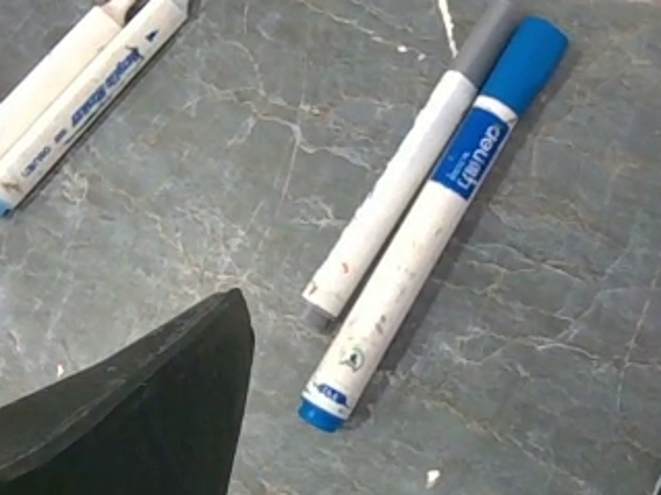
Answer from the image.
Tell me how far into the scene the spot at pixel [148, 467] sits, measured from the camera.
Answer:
About 10.8 cm.
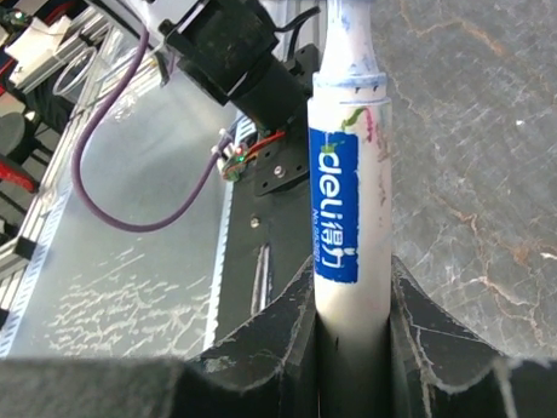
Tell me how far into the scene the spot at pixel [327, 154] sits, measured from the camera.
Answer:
About 8.7 cm.
